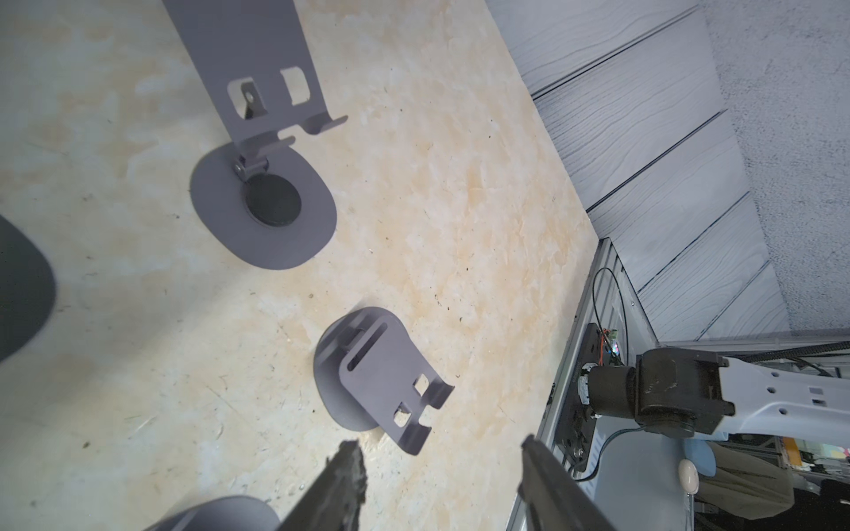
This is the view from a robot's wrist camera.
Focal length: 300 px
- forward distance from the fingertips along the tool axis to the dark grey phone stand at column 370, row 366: 10 cm.
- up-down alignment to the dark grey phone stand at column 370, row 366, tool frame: Down by 6 cm.
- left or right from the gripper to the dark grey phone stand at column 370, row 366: Left.
